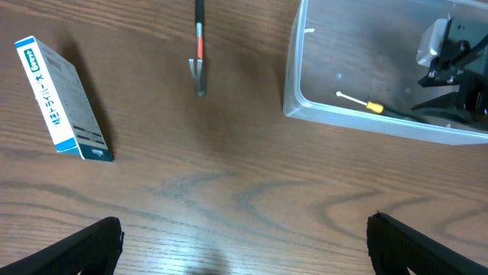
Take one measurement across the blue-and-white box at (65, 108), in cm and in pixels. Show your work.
Real span ~ 14.7 cm
Edges: (37, 39), (86, 159)
Span in the image = sqrt((86 - 37)**2 + (159 - 39)**2) = 130 px
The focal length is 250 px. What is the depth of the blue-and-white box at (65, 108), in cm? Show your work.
Distance = focal length * real span / span in the image = 250 * 14.7 / 130 = 28.3 cm
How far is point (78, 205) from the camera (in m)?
0.31
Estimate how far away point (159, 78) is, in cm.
35.2
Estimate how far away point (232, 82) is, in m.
0.36
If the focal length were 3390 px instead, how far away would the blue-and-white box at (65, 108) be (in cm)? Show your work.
Distance = focal length * real span / span in the image = 3390 * 14.7 / 130 = 383.3 cm
